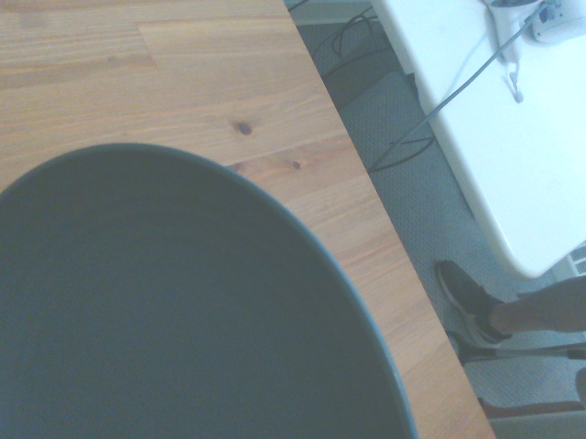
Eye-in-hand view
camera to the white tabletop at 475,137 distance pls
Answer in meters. 0.679 m
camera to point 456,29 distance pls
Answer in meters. 0.740 m
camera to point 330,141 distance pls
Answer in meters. 0.566 m
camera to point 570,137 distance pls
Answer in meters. 0.815 m
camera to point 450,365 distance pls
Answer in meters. 0.550 m
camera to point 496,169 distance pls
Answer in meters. 0.680 m
